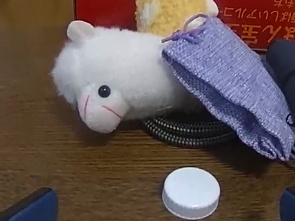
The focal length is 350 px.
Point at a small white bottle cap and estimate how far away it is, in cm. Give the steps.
Location: (191, 195)
Edge pixels: (162, 189), (220, 198)
Span in the image = √((220 - 162)² + (198 - 189)²) = 59 px
Physical span ≈ 2.9 cm
Depth = focal length · physical span / span in the image = 350 · 2.9 / 59 = 17.2 cm
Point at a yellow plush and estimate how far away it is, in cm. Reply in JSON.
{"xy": [172, 8], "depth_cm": 23.3}
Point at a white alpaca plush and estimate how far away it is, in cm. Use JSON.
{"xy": [106, 82], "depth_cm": 18.7}
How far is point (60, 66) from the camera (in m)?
0.192
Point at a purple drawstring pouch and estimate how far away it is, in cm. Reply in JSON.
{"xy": [228, 87], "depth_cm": 18.3}
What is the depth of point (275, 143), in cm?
17.6
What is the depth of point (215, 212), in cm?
17.3
